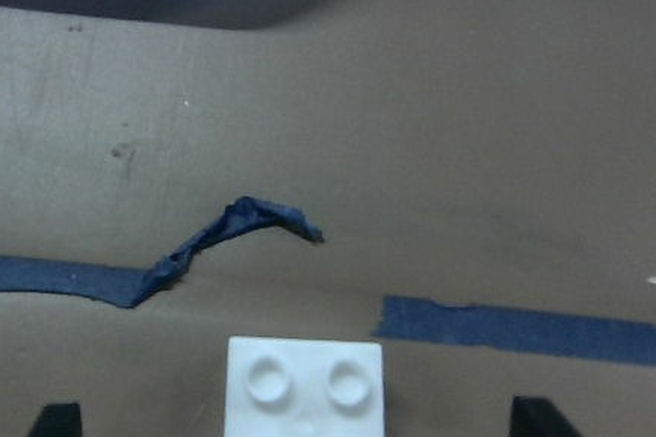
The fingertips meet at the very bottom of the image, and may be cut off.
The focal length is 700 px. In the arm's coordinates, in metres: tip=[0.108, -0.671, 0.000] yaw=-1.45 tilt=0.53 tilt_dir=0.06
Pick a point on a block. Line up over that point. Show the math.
Block: pixel (304, 422)
Going straight down, the gripper lands at: (292, 418)
Gap right in the picture ≈ 0.000 m
Gap up in the picture ≈ -0.002 m
Picture right, in the arm's axes = (cos(yaw), sin(yaw)) = (cos(-1.45), sin(-1.45)) = (0.121, -0.993)
Picture up, in the arm's axes = (-sin(yaw), cos(yaw)) = (0.993, 0.121)
Move = gap right × picture right + gap up × picture up = 0.000 × (0.121, -0.993) + (-0.002) × (0.993, 0.121) = (-0.002, 0.000) m
Target = tip + move = (0.108, -0.671) + (-0.002, 0.000) = (0.106, -0.671) m
Length of the move = √((-0.002)² + 0.000²) = 0.002 m
Lined up already (within 0.02 m)? 0.002 < 0.02, so yes
